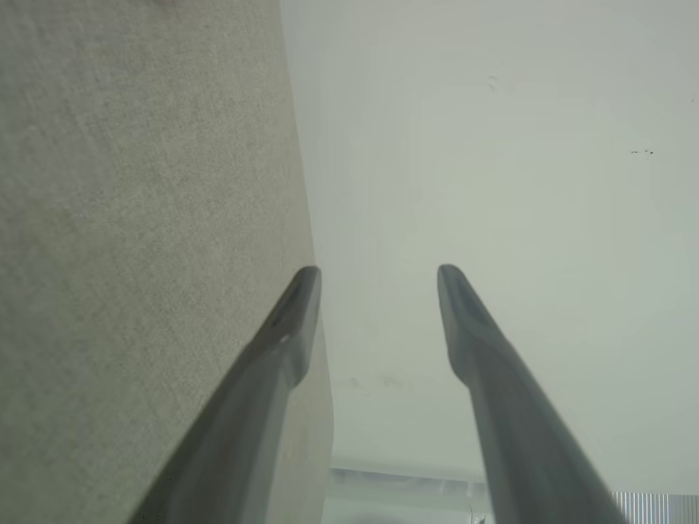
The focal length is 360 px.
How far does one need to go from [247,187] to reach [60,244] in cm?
13.5

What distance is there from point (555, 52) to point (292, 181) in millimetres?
420

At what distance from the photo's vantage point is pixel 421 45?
481mm

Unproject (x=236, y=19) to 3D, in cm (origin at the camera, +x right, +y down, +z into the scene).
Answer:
(-7.3, -15.7, 22.9)

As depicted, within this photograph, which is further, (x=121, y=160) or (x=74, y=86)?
(x=121, y=160)

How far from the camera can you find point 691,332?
0.674 meters

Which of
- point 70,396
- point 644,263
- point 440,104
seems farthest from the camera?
point 644,263

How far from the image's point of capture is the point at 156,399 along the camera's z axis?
189mm

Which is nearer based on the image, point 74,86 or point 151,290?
point 74,86

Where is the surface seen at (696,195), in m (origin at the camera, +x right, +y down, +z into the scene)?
(0.587, -0.113, 0.517)

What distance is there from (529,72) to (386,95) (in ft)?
0.691

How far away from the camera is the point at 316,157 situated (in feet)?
1.989

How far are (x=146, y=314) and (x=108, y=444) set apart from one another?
0.189 feet

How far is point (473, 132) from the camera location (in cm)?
53.5

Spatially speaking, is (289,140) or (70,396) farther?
(289,140)

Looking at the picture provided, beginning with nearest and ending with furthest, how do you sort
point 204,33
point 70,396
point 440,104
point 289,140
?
point 70,396 → point 204,33 → point 289,140 → point 440,104

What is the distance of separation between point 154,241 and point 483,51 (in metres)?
0.497

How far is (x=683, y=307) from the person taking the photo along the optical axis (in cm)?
64.2

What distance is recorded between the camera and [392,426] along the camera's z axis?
41.18 inches

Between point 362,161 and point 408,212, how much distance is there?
12.4cm

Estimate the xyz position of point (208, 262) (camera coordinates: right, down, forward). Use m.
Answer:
(-0.082, 0.000, 0.219)

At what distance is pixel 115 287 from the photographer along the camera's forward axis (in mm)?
159

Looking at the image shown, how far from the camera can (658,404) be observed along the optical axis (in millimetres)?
818
